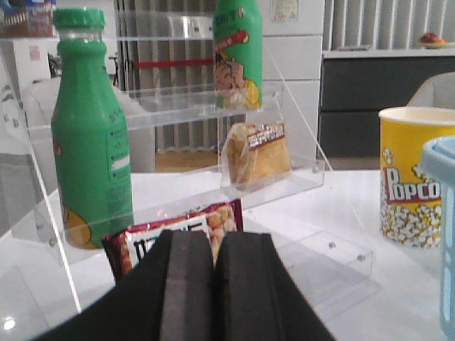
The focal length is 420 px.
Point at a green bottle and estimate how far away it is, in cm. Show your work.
Location: (89, 121)
Opposite edges: (52, 131), (126, 123)
Size in the image = sqrt((126 - 52)^2 + (131 - 123)^2) = 74 px
True size: about 6.3 cm
Distance = focal length * true size / size in the image = 420 * 6.3 / 74 = 35.8 cm
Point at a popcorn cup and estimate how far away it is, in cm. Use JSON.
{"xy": [409, 194], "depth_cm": 57.3}
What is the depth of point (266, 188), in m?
0.502
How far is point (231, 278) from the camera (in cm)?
9.0
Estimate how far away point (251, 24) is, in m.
0.529
